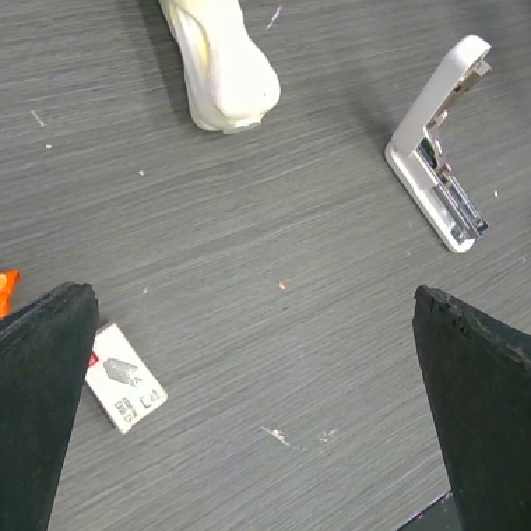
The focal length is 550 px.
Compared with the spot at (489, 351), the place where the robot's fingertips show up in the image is higher.
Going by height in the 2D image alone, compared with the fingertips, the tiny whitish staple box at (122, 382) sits lower.
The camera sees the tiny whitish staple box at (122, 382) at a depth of 0.303 metres.
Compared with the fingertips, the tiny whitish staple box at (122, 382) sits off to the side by 0.075 metres left.
